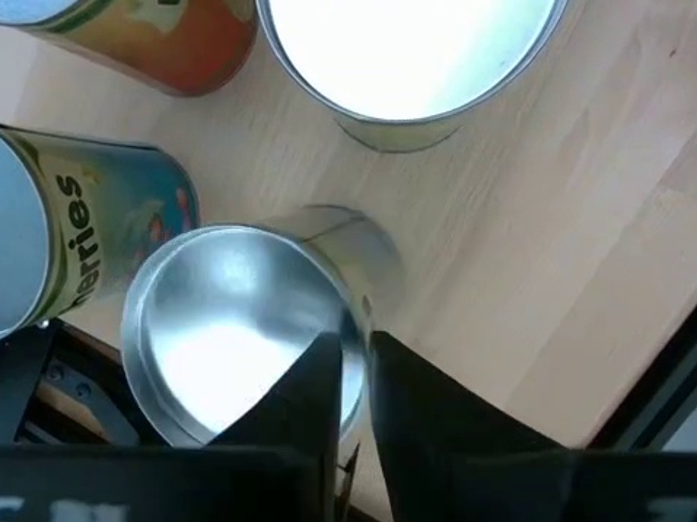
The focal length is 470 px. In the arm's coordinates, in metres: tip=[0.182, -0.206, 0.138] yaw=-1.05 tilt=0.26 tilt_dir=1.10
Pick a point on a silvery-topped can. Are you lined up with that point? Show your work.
Silvery-topped can: at (398, 60)
Spot straight below the gripper: (367, 266)
Gap right in the picture ~ 0.010 m
Gap up in the picture ~ 0.064 m
Picture right, in the arm's axes = (cos(yaw), sin(yaw)) = (cos(-1.05), sin(-1.05)) = (0.498, -0.867)
Picture up, in the arm's axes = (-sin(yaw), cos(yaw)) = (0.867, 0.498)
Move = gap right * picture right + gap up * picture up = 0.010 * (0.498, -0.867) + 0.064 * (0.867, 0.498) = (0.060, 0.023) m
Target = tip + move = (0.182, -0.206) + (0.060, 0.023) = (0.242, -0.183) m
Distance to move = sqrt(0.060**2 + 0.023**2) = 0.064 m
Lined up (within 0.02 m)? 0.064 >= 0.02, so no
